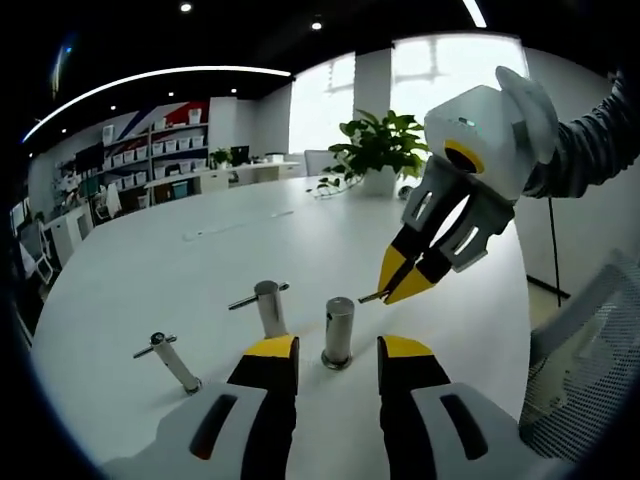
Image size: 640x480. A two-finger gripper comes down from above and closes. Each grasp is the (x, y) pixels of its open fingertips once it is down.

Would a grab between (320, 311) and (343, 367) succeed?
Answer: Yes

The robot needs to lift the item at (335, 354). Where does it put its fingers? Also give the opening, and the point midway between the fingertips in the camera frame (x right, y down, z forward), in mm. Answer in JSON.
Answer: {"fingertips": [[304, 335], [369, 331]], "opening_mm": 50, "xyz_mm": [3, 67, 151]}

